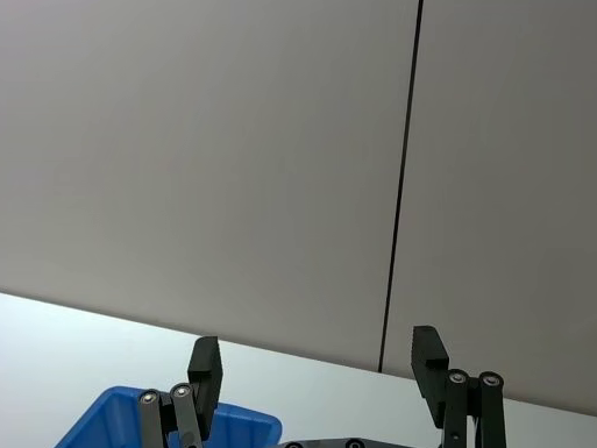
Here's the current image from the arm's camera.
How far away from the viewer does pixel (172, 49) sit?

510 mm

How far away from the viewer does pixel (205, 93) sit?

517 mm

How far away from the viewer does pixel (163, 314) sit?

659 mm

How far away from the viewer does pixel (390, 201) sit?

495 mm

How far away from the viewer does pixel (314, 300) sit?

571 mm

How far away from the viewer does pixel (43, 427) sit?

498 mm

